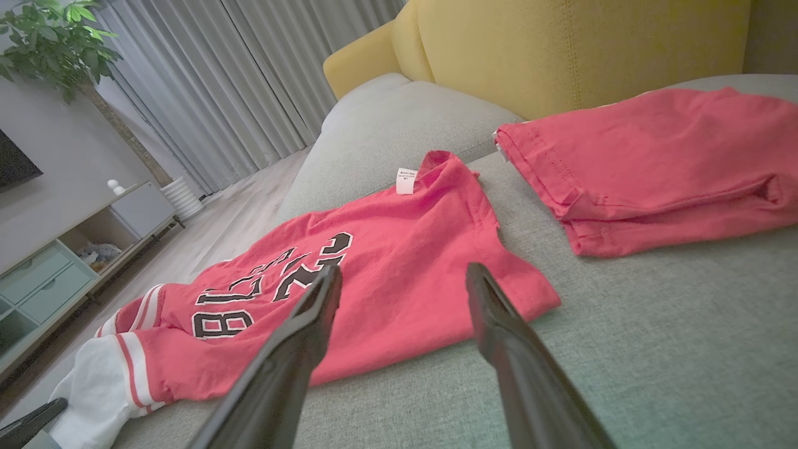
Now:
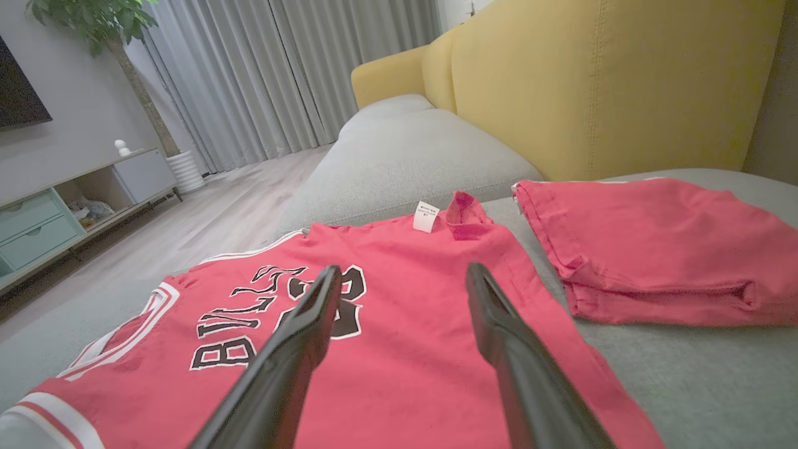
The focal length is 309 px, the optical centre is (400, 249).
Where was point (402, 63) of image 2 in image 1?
[371, 44]
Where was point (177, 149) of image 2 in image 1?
[169, 178]
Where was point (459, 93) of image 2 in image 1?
[433, 60]
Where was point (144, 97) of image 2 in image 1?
[126, 133]
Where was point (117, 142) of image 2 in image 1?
[110, 182]
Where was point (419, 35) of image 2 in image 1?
[384, 15]
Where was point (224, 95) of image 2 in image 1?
[203, 114]
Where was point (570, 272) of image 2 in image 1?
[566, 209]
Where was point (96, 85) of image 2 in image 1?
[77, 130]
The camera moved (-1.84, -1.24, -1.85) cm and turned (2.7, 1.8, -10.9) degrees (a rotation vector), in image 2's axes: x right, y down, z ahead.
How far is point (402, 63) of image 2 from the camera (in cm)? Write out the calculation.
Same point in image 1: (371, 44)
Lens distortion: small
Without the rotation = (371, 44) rotated by (-2.7, -1.8, 10.9) degrees = (399, 61)
Parallax in x = 399 - 402 = -3 px, too small to triangulate
Depth ≈ 249.9 cm
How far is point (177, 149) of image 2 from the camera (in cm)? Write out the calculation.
Same point in image 1: (169, 178)
Lens distortion: small
Without the rotation = (169, 178) rotated by (-2.7, -1.8, 10.9) degrees = (173, 148)
Parallax in x = 173 - 177 = -4 px, too small to triangulate
Depth ≈ 291.7 cm
